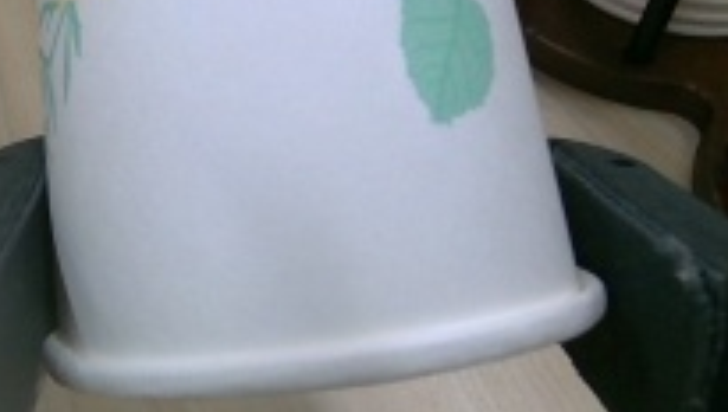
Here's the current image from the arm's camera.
The spot at pixel (651, 186) and the cup at pixel (282, 37): which is further from the camera? Tell me briefly.
The spot at pixel (651, 186), by depth.
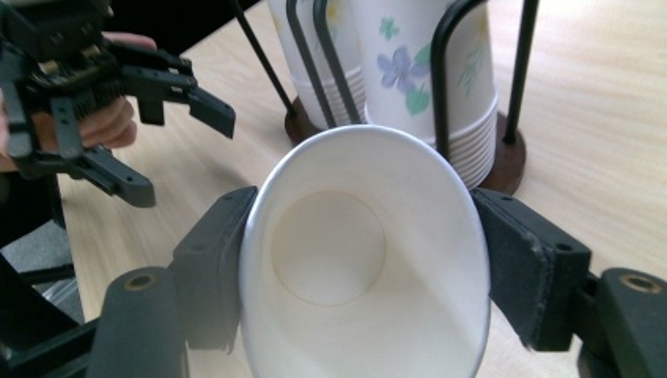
The cup at pixel (331, 252) and the spot at pixel (305, 359): which is further from the camera? Tell me briefly.
The cup at pixel (331, 252), by depth.
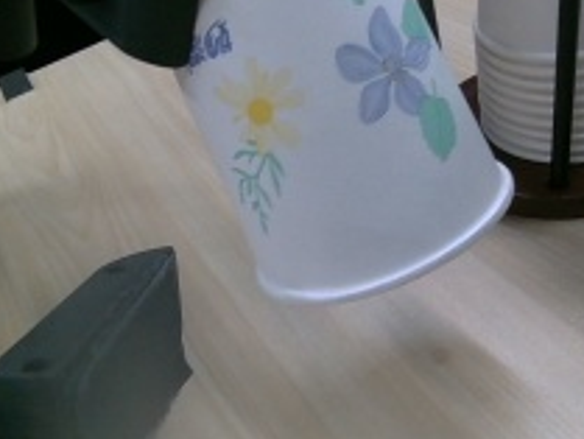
The spot at pixel (571, 348) and the cup stacks at pixel (521, 60): which is further from the camera? Tell me briefly.
The cup stacks at pixel (521, 60), by depth.
